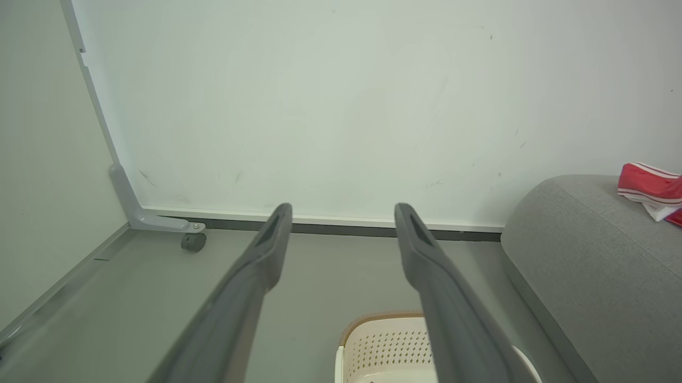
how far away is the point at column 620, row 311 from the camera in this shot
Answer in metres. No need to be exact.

~0.40 m

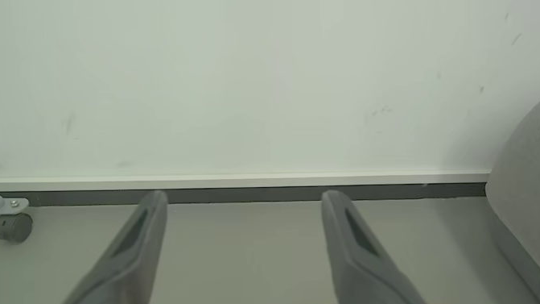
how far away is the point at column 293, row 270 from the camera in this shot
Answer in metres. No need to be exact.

~0.68 m

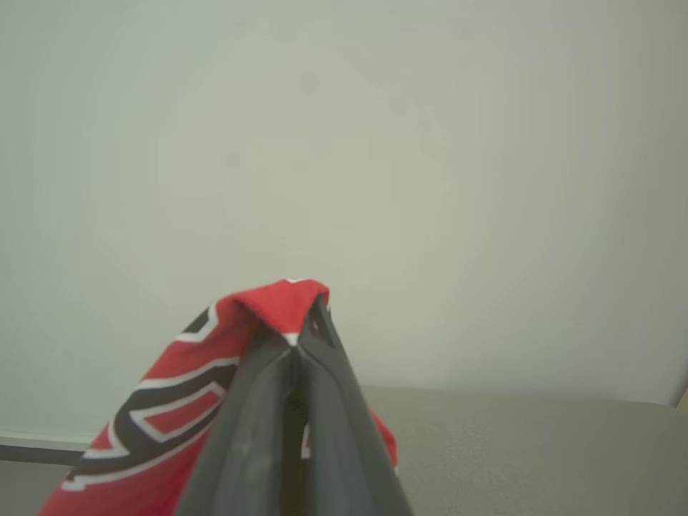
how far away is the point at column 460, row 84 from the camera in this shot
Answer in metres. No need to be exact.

~0.60 m

